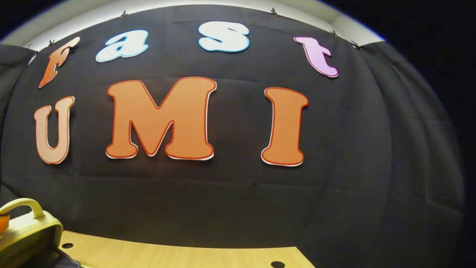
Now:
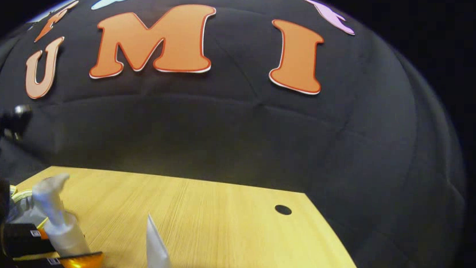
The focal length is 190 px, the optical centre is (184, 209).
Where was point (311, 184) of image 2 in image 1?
[301, 238]
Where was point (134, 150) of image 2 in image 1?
[148, 224]
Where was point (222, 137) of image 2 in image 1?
[224, 212]
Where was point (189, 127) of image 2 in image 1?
[197, 206]
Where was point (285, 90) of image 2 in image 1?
[274, 166]
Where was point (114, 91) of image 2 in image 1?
[130, 172]
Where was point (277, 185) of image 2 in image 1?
[272, 244]
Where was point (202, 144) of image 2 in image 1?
[208, 219]
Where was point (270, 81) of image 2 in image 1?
[261, 161]
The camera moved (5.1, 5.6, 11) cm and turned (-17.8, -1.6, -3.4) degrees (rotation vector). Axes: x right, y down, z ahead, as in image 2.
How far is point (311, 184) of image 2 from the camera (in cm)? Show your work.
In image 1: (301, 238)
Lens distortion: too large to triangulate
Depth by eye ≈ 53.9 cm
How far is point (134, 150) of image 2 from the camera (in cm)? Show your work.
In image 1: (148, 224)
Lens distortion: too large to triangulate
Depth by eye ≈ 57.5 cm
